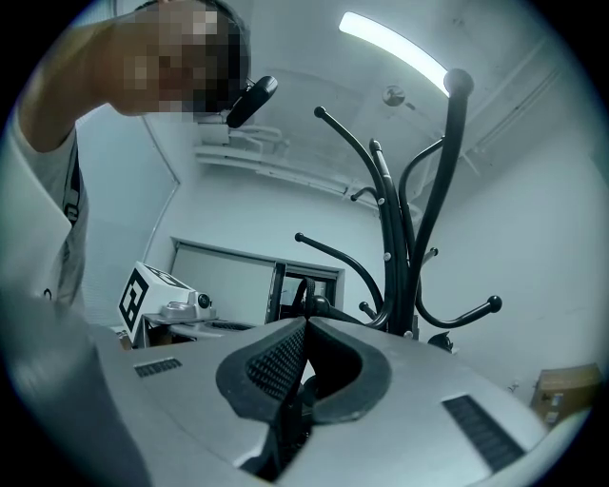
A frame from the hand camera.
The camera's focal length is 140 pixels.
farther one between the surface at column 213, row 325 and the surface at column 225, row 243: the surface at column 225, row 243
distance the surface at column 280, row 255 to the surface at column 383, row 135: 228 centimetres
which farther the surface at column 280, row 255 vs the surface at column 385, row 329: the surface at column 280, row 255
